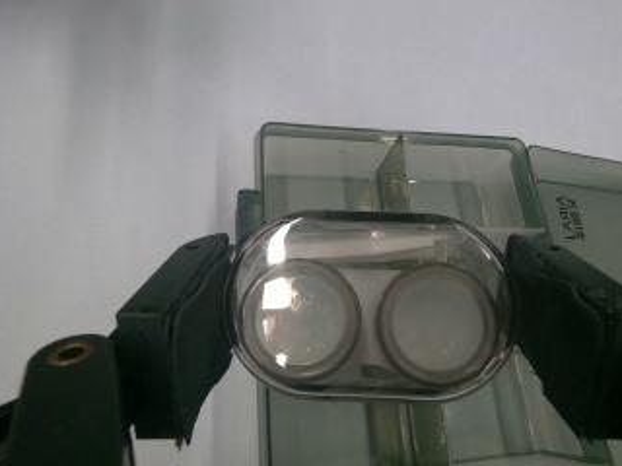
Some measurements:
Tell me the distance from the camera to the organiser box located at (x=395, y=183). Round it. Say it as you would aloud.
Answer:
twenty centimetres
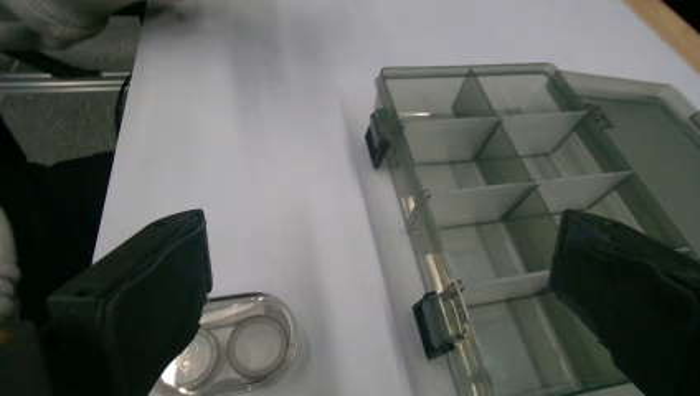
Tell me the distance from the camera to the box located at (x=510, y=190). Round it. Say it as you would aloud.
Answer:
nineteen centimetres
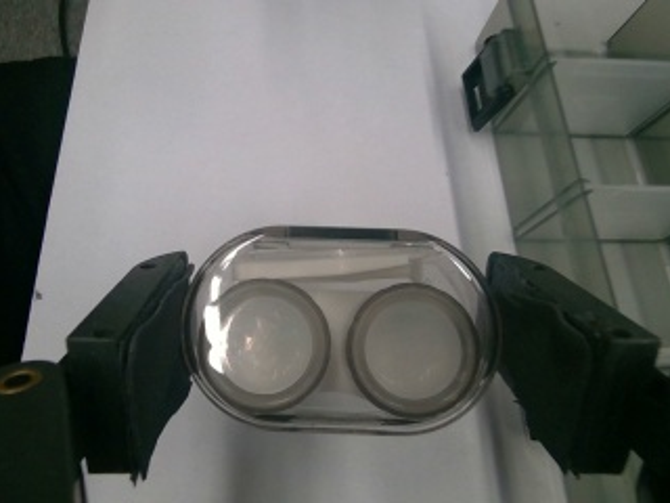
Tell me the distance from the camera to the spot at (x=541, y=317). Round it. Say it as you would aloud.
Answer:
eight centimetres
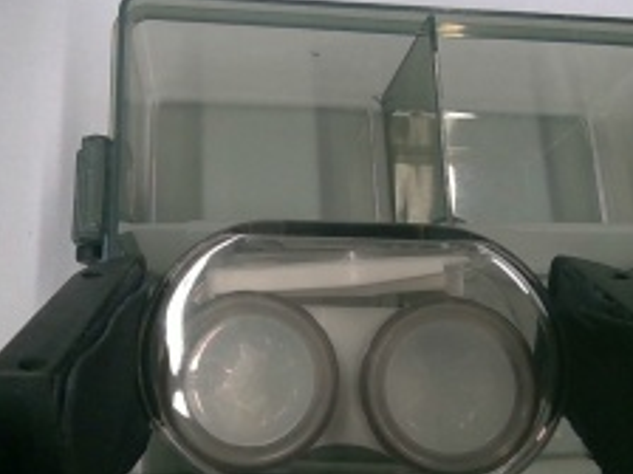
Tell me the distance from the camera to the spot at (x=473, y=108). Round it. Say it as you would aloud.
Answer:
seventeen centimetres
